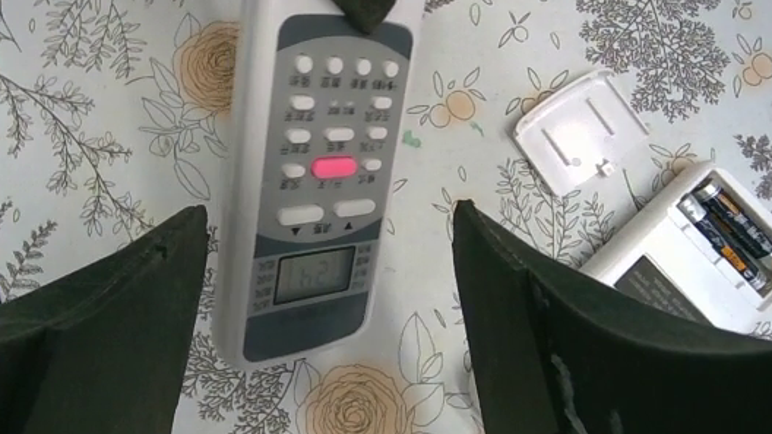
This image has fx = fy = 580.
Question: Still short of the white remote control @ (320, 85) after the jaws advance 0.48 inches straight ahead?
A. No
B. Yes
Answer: B. Yes

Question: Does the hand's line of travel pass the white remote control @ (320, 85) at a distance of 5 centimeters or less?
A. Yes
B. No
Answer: A. Yes

